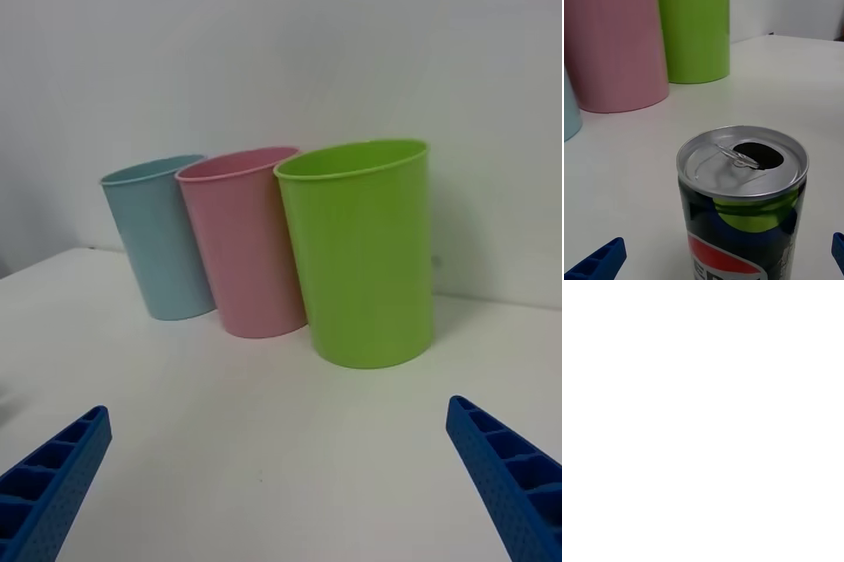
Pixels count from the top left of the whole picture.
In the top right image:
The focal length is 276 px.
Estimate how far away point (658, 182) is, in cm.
26.5
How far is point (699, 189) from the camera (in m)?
0.095
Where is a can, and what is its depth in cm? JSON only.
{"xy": [743, 234], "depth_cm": 9.9}
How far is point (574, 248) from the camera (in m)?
0.200
